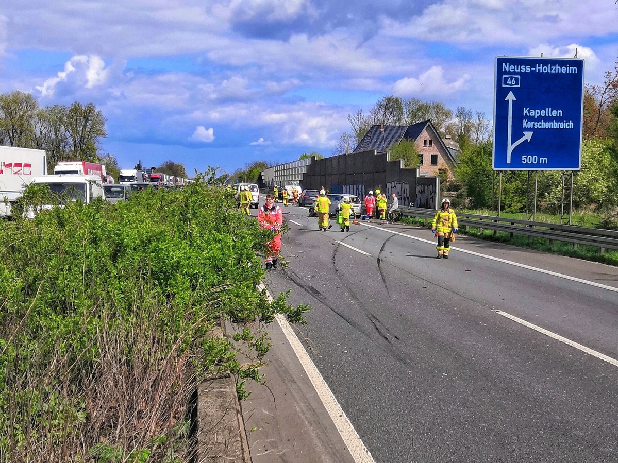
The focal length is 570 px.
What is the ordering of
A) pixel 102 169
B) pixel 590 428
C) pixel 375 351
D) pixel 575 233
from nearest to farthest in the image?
1. pixel 590 428
2. pixel 375 351
3. pixel 575 233
4. pixel 102 169

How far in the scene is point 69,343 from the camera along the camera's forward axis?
3.39 meters

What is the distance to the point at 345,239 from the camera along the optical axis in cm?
1977

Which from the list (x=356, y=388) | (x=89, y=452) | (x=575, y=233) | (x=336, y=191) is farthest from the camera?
(x=336, y=191)

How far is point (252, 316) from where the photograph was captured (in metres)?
4.92

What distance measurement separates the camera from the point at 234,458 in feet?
10.5

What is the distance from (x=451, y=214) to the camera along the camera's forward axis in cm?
1501

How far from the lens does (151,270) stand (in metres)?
4.91

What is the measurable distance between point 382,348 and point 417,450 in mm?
2485

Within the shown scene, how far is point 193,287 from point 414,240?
51.6ft

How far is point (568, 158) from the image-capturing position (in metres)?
17.9

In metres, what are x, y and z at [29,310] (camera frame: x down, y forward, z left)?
(0.48, 3.45, 1.71)

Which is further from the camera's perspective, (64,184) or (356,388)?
(64,184)

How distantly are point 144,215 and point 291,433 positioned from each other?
181 inches

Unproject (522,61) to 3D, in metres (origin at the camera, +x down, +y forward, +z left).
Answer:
(-5.37, 17.89, -6.76)

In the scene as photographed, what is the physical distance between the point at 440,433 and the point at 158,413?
2263 millimetres

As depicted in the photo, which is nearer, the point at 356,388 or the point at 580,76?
the point at 356,388

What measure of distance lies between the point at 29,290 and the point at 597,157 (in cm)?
3484

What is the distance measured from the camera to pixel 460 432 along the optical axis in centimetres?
442

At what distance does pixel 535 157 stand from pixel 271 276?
10496 millimetres

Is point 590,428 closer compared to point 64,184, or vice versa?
point 590,428

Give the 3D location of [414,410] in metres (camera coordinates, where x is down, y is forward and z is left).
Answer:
(1.53, 4.84, -0.90)

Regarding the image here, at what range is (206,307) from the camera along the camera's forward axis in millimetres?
4640
